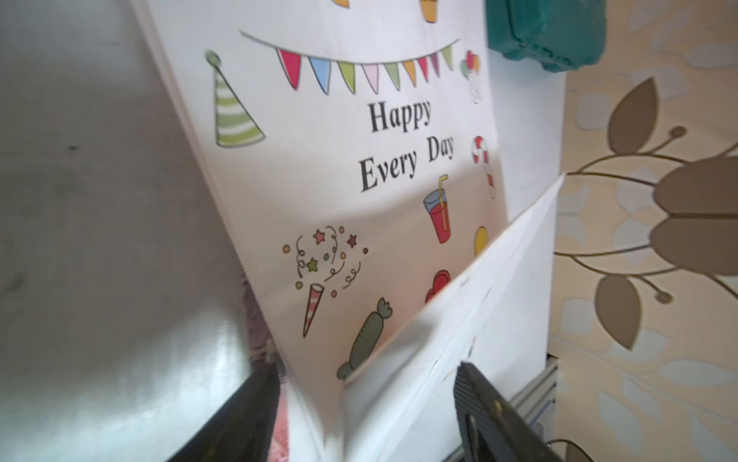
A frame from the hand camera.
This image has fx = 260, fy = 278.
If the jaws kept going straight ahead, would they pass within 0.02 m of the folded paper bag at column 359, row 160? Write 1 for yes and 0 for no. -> 0
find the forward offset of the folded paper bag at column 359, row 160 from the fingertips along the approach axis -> 0.080 m
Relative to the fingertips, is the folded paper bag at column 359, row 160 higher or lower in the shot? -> higher
